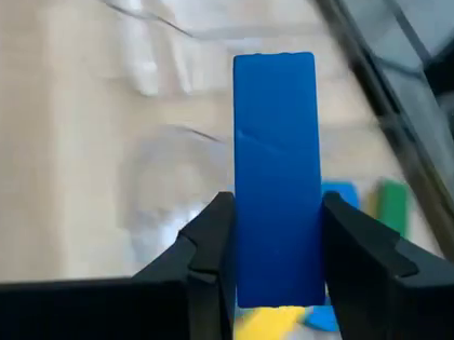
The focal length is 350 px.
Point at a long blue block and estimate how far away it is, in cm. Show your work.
Pixel: (277, 122)
Edge pixels: (275, 54), (280, 305)
Apparent size = √((280 - 275)² + (305 - 54)²) = 251 px
Physical size ≈ 7.3 cm
Depth = focal length · physical size / apparent size = 350 · 7.3 / 251 = 10.2 cm
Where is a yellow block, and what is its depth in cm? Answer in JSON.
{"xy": [267, 324], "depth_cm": 22.3}
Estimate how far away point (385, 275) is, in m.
0.066
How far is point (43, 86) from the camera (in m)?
0.303
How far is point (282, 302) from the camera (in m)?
0.097
